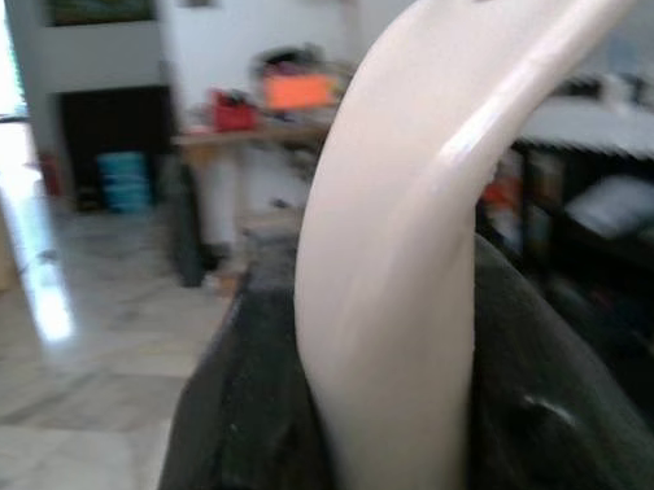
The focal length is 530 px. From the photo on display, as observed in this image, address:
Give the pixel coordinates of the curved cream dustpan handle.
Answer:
[409,244]

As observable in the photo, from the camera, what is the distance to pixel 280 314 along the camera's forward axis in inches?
2.61

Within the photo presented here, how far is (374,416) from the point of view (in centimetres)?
6.0

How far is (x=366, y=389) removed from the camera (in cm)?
5.8

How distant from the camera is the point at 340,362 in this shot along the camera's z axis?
0.189 feet

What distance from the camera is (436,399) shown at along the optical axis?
6.1 cm

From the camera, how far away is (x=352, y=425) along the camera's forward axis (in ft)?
0.199

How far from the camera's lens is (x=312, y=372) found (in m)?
0.062
